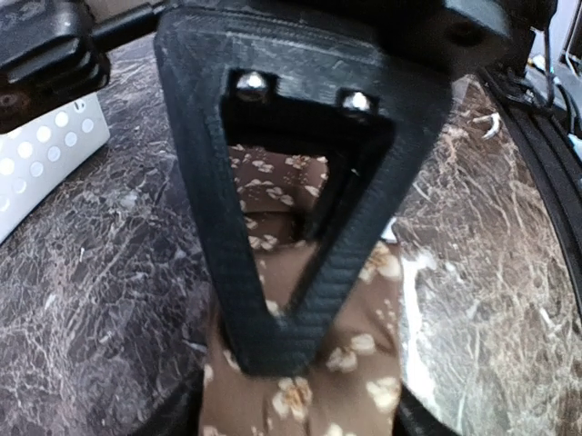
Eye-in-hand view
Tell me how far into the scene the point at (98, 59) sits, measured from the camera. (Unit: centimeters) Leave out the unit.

6.8

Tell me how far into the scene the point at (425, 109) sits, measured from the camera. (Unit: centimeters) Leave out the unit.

6.2

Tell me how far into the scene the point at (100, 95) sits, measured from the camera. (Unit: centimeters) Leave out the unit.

25.4

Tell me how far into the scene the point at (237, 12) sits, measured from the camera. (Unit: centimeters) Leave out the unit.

5.1

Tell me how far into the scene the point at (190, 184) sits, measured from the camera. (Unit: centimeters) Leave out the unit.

5.7

